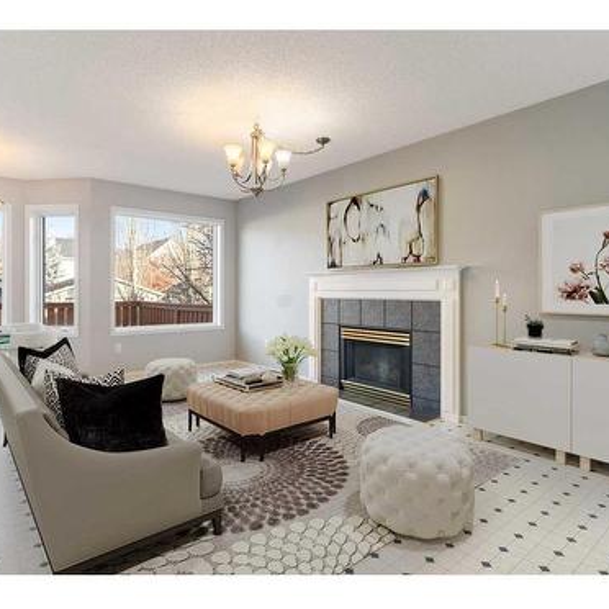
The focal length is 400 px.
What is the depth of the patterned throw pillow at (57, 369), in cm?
214.1
